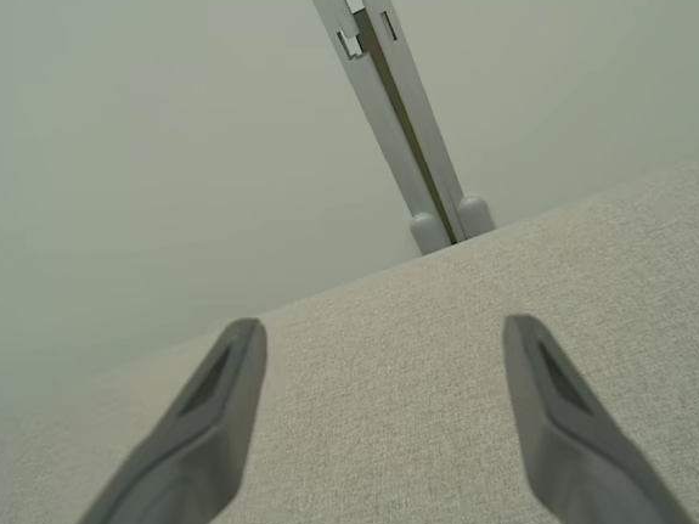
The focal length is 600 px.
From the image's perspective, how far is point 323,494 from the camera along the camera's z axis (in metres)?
0.305

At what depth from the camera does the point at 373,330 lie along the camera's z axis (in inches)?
16.35

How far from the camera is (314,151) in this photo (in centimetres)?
82.5

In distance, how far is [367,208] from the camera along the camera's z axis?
33.87 inches

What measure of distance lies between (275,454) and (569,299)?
195 mm

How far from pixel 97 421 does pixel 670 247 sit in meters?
0.439

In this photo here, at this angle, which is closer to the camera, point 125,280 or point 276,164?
point 276,164

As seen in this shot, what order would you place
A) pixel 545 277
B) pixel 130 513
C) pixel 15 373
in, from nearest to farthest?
1. pixel 130 513
2. pixel 545 277
3. pixel 15 373

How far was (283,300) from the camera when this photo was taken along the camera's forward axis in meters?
0.945

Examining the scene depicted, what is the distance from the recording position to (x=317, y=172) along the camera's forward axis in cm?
83.9

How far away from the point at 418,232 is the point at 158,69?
40.9cm

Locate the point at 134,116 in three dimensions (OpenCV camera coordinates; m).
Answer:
(-0.287, -0.194, 0.817)

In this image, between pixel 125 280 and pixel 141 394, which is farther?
pixel 125 280

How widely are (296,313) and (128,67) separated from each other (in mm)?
479

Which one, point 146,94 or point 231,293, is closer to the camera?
point 146,94

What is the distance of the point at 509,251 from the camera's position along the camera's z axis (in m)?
0.435

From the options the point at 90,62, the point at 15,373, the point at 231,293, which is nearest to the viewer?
the point at 90,62

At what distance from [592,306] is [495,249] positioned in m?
0.123

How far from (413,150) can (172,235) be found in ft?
1.240

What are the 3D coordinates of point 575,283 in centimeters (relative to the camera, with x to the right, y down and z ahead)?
(13.8, 1.4, 36.0)

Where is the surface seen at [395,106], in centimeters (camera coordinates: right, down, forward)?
(6.3, -20.4, 80.1)

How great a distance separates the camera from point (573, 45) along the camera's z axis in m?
0.723

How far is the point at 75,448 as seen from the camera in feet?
1.523
